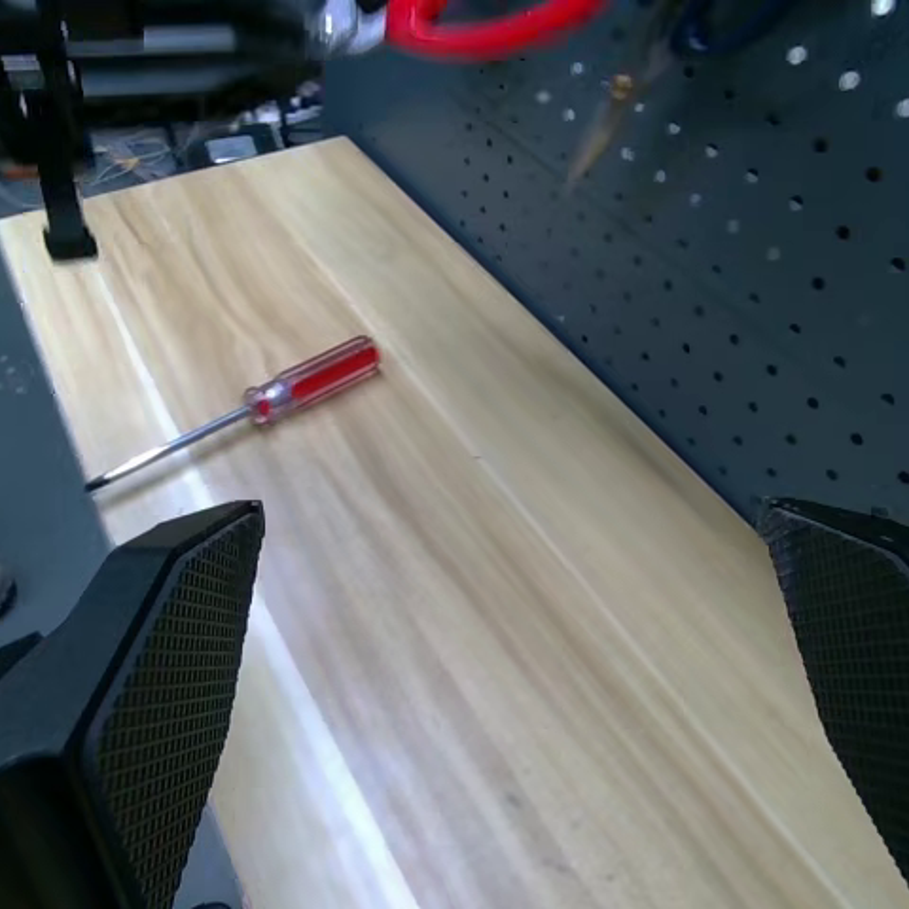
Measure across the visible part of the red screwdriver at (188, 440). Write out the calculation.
Actual size ≈ 17.8 cm
Opposite edges: (86, 490), (378, 349)
Size in the image = sqrt((378 - 86)^2 + (490 - 349)^2) = 324 px
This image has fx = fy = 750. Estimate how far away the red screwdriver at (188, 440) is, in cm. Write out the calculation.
Depth = focal length * actual size / size in the image = 750 * 17.8 / 324 = 41.2 cm
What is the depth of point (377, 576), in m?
0.362
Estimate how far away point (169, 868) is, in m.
0.069
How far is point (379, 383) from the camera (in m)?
0.446
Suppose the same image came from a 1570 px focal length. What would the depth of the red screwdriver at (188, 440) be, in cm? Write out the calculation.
Depth = focal length * actual size / size in the image = 1570 * 17.8 / 324 = 86.3 cm
